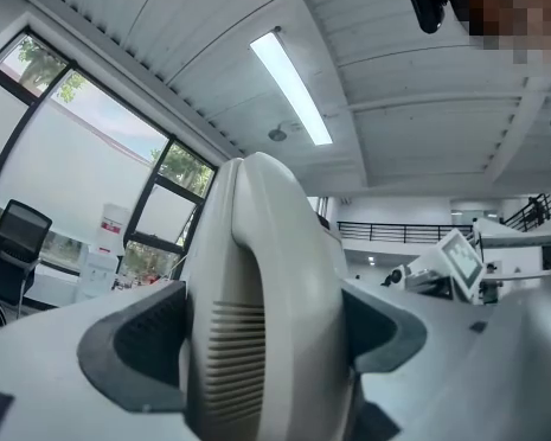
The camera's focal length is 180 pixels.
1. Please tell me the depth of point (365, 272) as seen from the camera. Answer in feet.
27.6 feet
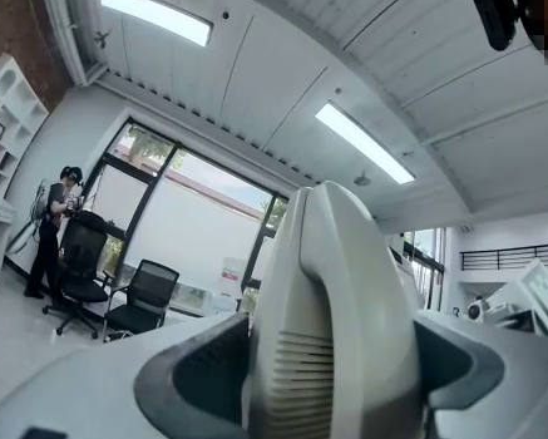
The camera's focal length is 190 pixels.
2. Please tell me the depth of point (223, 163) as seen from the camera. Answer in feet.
9.7 feet
